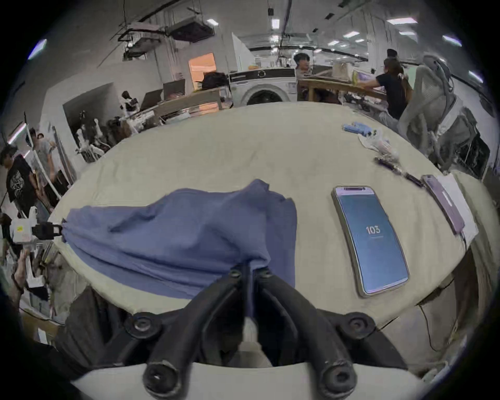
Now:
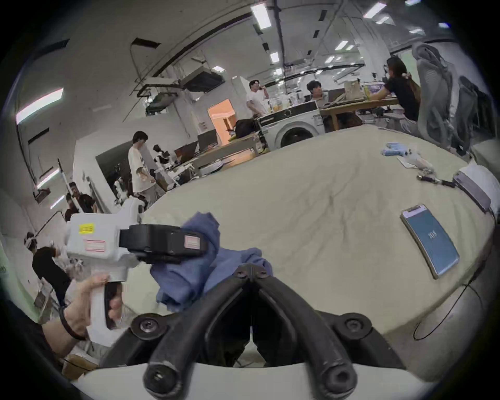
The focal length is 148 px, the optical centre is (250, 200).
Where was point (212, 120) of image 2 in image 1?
[190, 72]
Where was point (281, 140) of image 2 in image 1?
[249, 99]
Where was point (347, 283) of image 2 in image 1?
hidden
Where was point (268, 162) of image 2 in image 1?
[223, 117]
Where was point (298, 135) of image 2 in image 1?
[270, 99]
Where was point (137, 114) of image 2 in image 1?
[114, 59]
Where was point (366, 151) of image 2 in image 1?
[325, 122]
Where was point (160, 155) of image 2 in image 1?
[128, 102]
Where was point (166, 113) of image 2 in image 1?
[144, 59]
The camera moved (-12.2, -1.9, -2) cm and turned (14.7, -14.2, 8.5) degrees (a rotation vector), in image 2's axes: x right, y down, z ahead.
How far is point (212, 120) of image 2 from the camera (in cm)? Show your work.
Match in image 1: (190, 72)
Lens distortion: too large to triangulate
Depth by eye ≈ 581.1 cm
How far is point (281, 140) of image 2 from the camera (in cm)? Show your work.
Match in image 1: (249, 99)
Lens distortion: too large to triangulate
Depth by eye ≈ 135.0 cm
